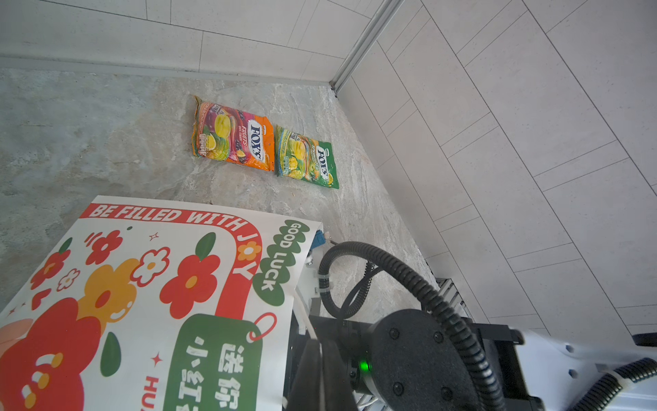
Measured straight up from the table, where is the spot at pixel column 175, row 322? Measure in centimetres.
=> 22.8 centimeters
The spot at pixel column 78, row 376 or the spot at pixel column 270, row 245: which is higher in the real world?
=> the spot at pixel column 270, row 245
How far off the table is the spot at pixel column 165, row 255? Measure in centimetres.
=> 20.3 centimeters
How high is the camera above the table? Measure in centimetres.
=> 41.5 centimeters
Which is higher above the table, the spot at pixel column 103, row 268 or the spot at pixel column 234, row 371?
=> the spot at pixel column 234, row 371
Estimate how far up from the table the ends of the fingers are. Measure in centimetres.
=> 32.3 centimeters
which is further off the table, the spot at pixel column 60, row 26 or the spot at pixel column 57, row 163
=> the spot at pixel column 60, row 26
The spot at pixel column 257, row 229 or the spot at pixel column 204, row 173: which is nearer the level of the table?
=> the spot at pixel column 204, row 173
